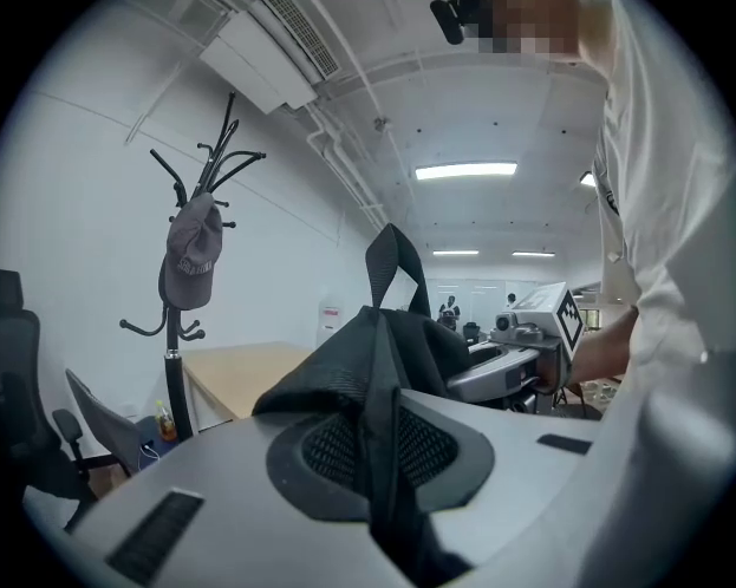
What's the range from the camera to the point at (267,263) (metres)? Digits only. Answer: 1.632
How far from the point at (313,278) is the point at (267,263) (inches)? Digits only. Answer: 27.6
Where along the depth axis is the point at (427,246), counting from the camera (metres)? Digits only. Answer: 5.418
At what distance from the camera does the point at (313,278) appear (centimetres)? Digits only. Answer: 226.4
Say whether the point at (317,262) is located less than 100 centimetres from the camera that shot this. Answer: No
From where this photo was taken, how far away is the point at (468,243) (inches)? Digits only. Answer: 201.8
